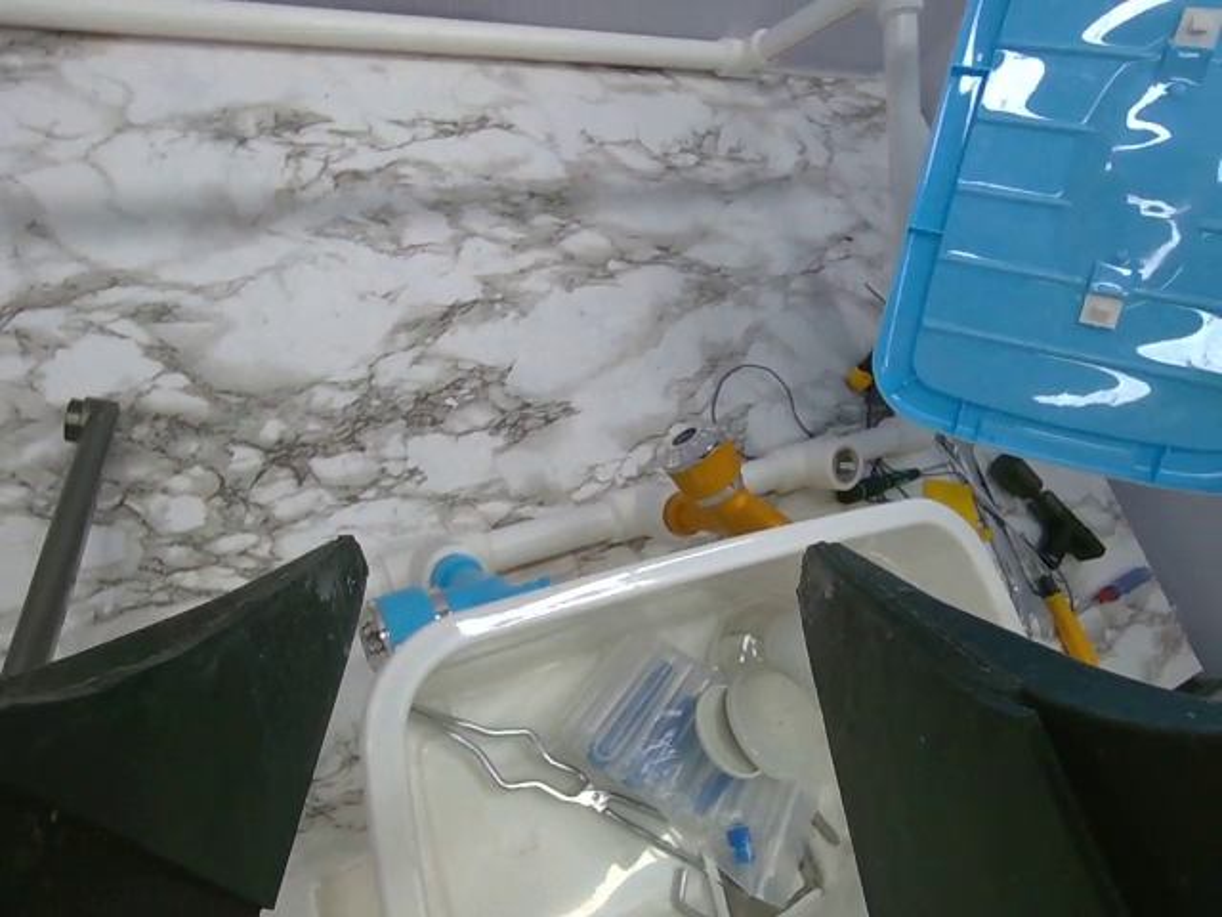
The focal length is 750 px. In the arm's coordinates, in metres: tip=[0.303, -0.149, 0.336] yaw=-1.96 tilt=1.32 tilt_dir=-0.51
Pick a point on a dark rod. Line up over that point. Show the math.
Dark rod: pixel (90, 419)
Going straight down, the gripper lands at: (442, 667)
Error right in the image ≈ -0.166 m
Error up in the image ≈ 0.137 m
Image right, in the arm's axes = (cos(yaw), sin(yaw)) = (cos(-1.96), sin(-1.96)) = (-0.379, -0.925)
Image up, in the arm's axes = (-sin(yaw), cos(yaw)) = (0.925, -0.379)
Move = error right × image right + error up × image up = -0.166 × (-0.379, -0.925) + 0.137 × (0.925, -0.379) = (0.190, 0.102) m
New position = tip + move = (0.303, -0.149) + (0.190, 0.102) = (0.493, -0.047) m
Length of the move = √(0.190² + 0.102²) = 0.216 m
Lined up to begin with (within 0.02 m)? 0.216 ≥ 0.02, so no
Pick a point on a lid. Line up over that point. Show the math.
Lid: pixel (1054, 329)
Going straight down, the gripper lands at: (442, 667)
Error right in the image ≈ 0.335 m
Error up in the image ≈ 0.209 m
Image right, in the arm's axes = (cos(yaw), sin(yaw)) = (cos(-1.96), sin(-1.96)) = (-0.379, -0.925)
Image up, in the arm's axes = (-sin(yaw), cos(yaw)) = (0.925, -0.379)
Move = error right × image right + error up × image up = 0.335 × (-0.379, -0.925) + 0.209 × (0.925, -0.379) = (0.066, -0.389) m
New position = tip + move = (0.303, -0.149) + (0.066, -0.389) = (0.369, -0.538) m
Length of the move = √(0.066² + (-0.389)²) = 0.395 m
Lined up to begin with (within 0.02 m)? 0.395 ≥ 0.02, so no
